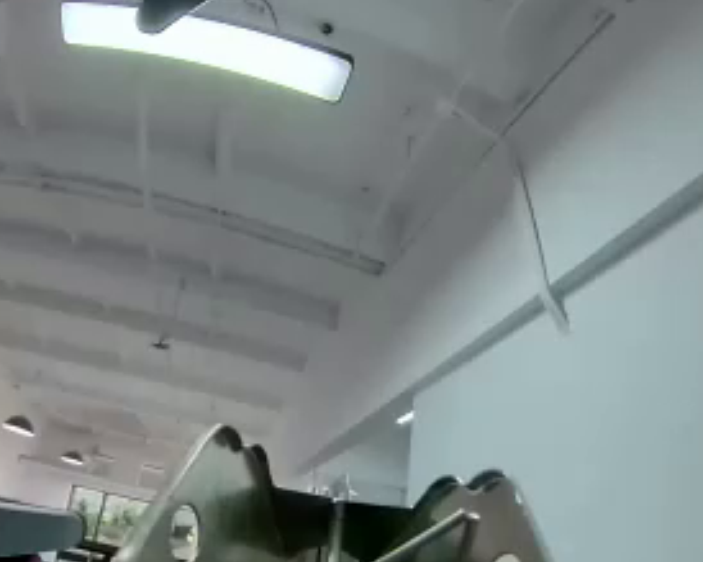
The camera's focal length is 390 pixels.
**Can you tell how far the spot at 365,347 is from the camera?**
308 cm or so.

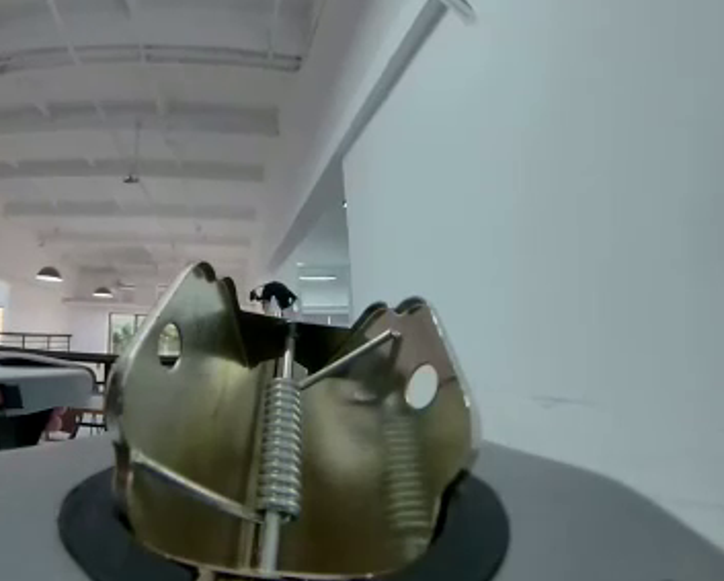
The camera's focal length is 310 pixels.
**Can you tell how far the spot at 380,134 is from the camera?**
125 cm or so.

